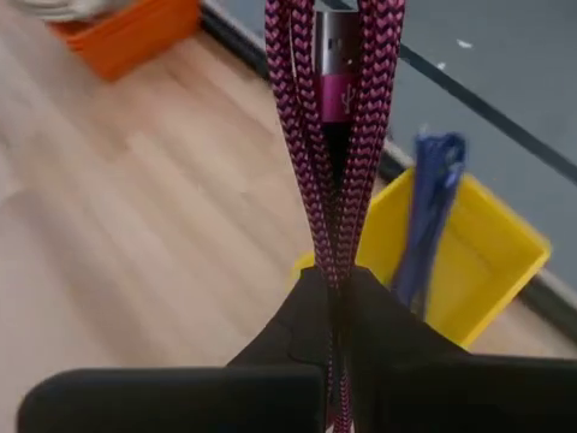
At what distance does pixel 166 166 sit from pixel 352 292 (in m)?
0.324

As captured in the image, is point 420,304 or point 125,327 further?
point 125,327

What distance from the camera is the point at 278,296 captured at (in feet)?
1.068

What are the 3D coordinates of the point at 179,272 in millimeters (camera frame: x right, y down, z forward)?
(-93, 48, 332)

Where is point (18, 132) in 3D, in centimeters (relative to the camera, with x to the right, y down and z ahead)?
(-27.0, -8.3, 39.0)

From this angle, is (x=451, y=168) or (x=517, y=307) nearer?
(x=451, y=168)

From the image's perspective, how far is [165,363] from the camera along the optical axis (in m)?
0.302

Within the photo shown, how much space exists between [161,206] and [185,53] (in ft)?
0.627

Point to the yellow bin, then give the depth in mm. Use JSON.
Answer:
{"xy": [475, 260], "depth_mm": 330}

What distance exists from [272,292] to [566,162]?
149.9cm

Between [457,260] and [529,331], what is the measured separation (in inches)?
3.12

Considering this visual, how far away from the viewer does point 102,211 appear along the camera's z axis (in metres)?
0.356

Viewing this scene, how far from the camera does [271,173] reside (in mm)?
376

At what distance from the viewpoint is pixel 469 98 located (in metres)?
1.508

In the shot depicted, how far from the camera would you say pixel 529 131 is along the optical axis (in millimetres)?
1445

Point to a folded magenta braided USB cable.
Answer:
(329, 132)

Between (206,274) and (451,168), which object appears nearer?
(451,168)

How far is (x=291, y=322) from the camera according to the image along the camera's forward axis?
72 millimetres

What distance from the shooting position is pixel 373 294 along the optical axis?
3.41 inches
